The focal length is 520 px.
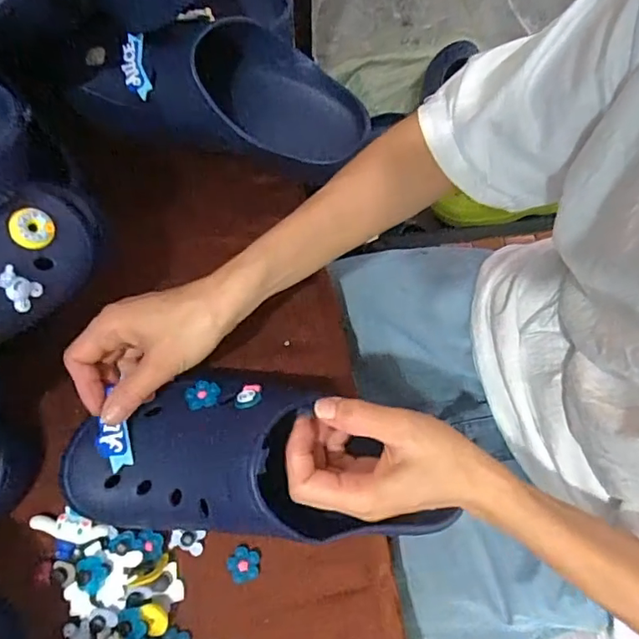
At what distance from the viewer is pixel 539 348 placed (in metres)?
0.456

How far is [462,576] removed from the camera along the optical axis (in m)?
0.475

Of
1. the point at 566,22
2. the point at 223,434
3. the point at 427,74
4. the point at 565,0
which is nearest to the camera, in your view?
the point at 566,22

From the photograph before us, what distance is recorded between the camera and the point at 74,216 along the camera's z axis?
34.1 cm

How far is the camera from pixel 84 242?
1.125 ft

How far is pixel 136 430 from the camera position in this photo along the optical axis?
0.363 metres

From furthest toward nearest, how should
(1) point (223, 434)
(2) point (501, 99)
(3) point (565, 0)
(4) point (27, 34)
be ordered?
(3) point (565, 0) > (4) point (27, 34) > (1) point (223, 434) > (2) point (501, 99)

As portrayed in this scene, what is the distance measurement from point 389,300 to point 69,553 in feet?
1.206

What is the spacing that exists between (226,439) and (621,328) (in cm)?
27.7

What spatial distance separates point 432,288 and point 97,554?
0.394m

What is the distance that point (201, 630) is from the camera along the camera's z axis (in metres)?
0.383

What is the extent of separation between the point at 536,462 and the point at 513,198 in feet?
0.714

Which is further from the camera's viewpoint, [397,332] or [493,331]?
[397,332]

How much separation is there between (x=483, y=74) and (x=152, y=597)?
1.454 feet

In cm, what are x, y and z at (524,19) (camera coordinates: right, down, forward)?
(54.8, -80.0, 139.3)

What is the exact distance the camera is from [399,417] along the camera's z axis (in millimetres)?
312

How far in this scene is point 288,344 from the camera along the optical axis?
1.477ft

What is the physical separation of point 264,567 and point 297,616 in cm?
4.2

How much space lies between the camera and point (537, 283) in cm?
48.6

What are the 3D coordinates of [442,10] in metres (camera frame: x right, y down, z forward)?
(0.327, -0.825, 1.392)

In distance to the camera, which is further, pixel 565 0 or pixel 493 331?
pixel 565 0

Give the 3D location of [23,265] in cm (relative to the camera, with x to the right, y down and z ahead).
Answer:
(-17.9, -3.3, 31.6)

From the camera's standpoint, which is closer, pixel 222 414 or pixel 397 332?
pixel 222 414
